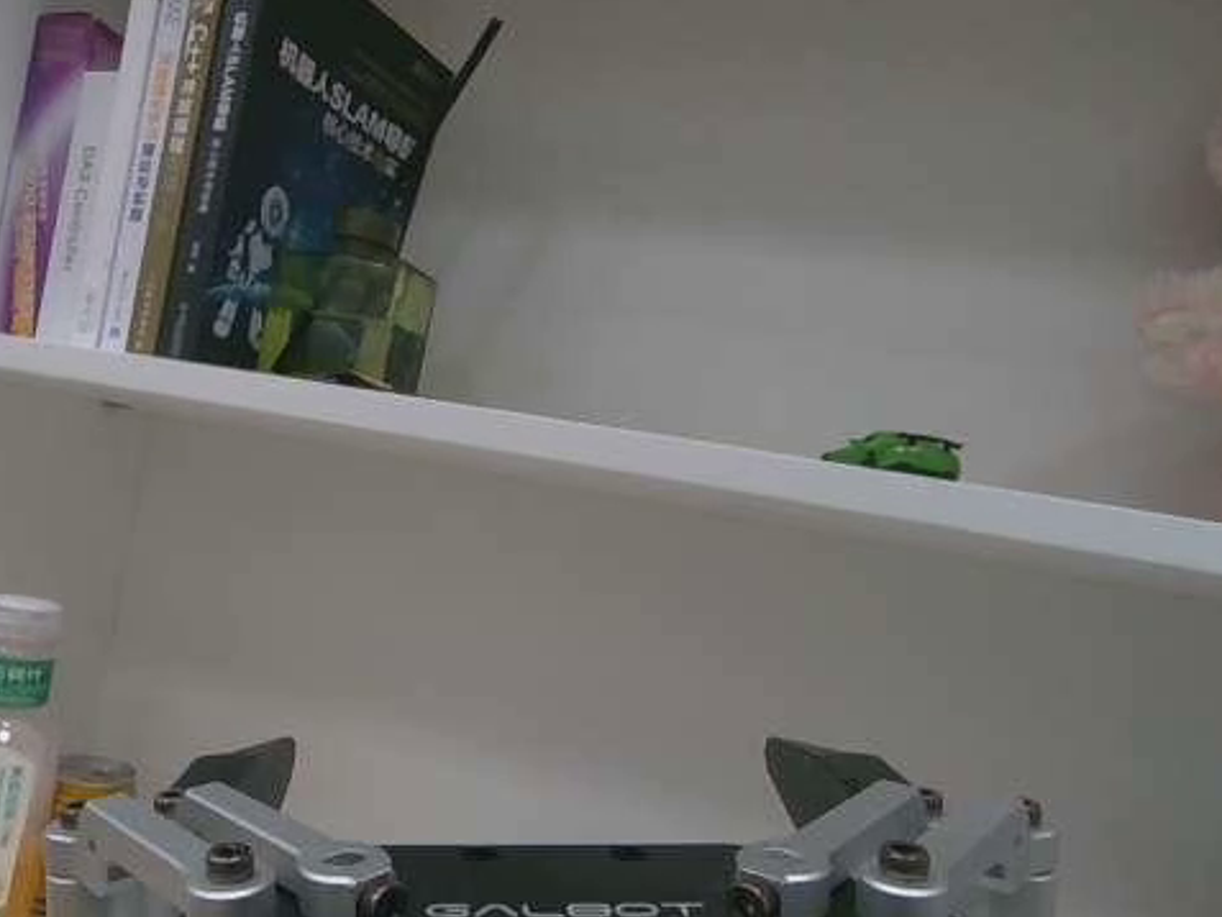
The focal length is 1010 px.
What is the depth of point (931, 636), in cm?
60.2
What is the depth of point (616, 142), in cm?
67.6
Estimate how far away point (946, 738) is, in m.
0.596
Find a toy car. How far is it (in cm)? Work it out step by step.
Position in the image: (882, 449)
Edge pixels: (846, 443), (959, 461)
Span in the image = √((959 - 846)² + (461 - 443)²) = 114 px
Physical span ≈ 5.0 cm
Depth = focal length × physical span / span in the image = 1010 × 5.0 / 114 = 44.3 cm
